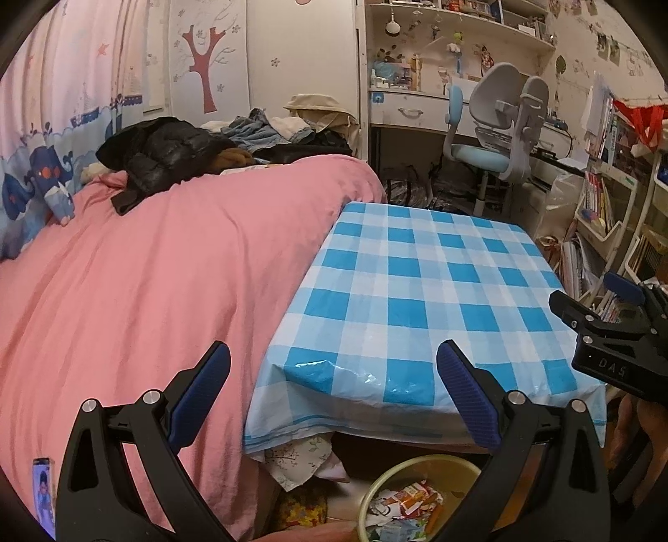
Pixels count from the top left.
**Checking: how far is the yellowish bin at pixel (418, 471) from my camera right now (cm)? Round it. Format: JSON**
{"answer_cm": 35}

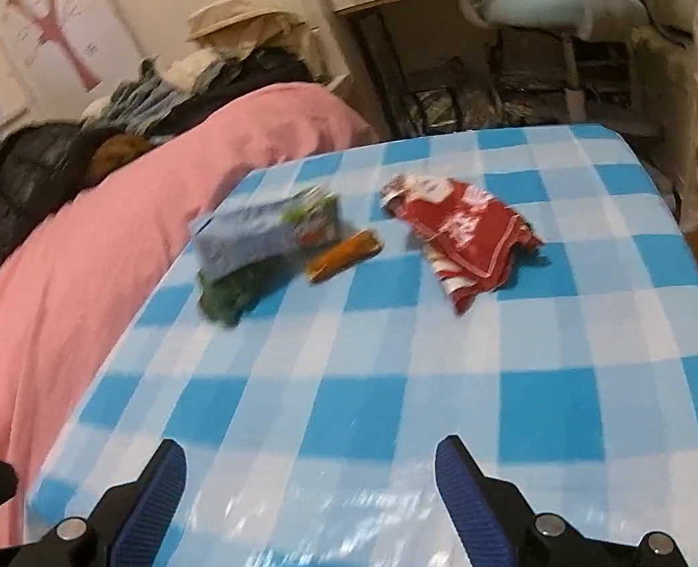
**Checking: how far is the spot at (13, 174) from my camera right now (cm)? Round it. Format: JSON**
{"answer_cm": 80}

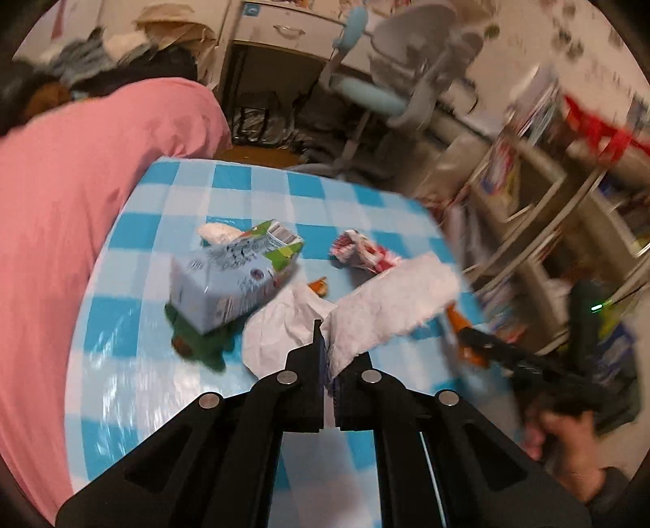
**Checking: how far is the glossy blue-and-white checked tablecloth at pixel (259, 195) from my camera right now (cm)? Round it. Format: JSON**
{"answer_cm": 32}

